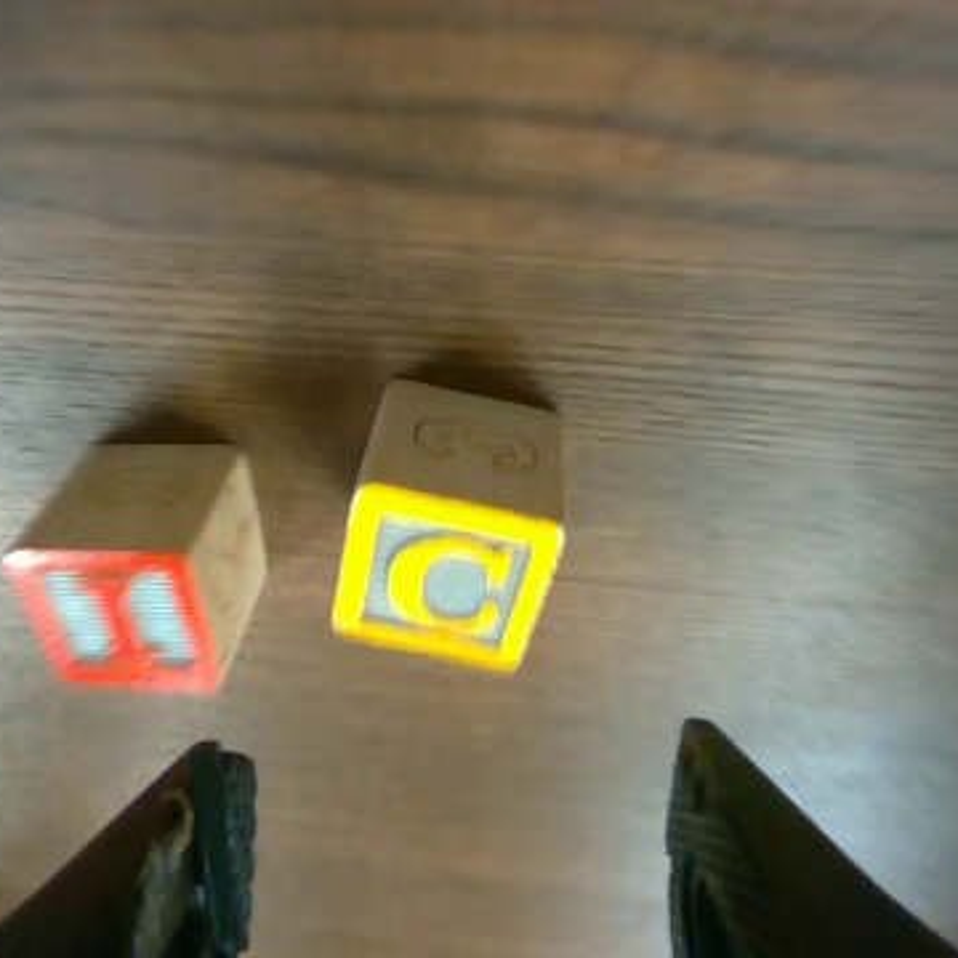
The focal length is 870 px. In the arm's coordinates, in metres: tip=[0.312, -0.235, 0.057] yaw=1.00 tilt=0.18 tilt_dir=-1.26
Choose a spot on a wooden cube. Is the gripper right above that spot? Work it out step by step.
Wooden cube: at (137, 568)
Spot straight below the gripper: (454, 577)
Gap right in the image ~ -0.048 m
Gap up in the image ~ -0.003 m
Image right, in the arm's axes = (cos(yaw), sin(yaw)) = (cos(1.00), sin(1.00)) = (0.540, 0.841)
Image up, in the arm's axes = (-sin(yaw), cos(yaw)) = (-0.841, 0.540)
Move = gap right * image right + gap up * image up = -0.048 * (0.540, 0.841) + (-0.003) * (-0.841, 0.540) = (-0.023, -0.042) m
New position = tip + move = (0.312, -0.235) + (-0.023, -0.042) = (0.289, -0.277) m
Length of the move = sqrt((-0.023)**2 + (-0.042)**2) = 0.048 m
Lined up (within 0.02 m)? 0.048 >= 0.02, so no
